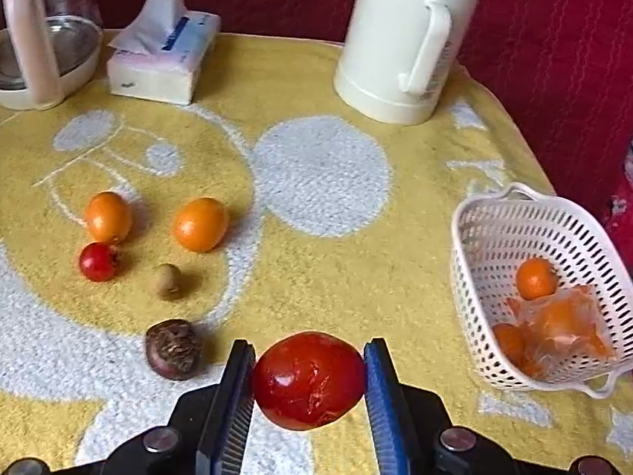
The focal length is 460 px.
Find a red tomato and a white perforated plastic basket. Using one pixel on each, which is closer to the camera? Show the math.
Red tomato: pixel (311, 377), depth ~ 10.8 cm
White perforated plastic basket: pixel (518, 223), depth ~ 36.7 cm
Depths: 10.8 < 36.7
Closer to the camera: red tomato
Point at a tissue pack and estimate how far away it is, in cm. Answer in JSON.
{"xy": [158, 52], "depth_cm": 42.2}
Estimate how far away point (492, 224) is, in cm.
36.0
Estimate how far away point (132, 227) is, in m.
0.35
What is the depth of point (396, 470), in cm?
7.5
